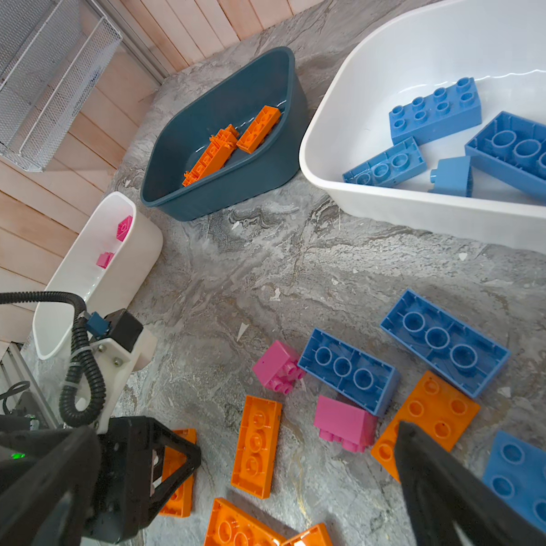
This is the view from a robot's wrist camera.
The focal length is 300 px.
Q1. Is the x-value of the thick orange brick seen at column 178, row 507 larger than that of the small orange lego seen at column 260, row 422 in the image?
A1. no

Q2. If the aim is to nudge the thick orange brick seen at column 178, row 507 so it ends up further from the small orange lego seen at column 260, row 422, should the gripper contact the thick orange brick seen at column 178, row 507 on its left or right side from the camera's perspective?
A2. right

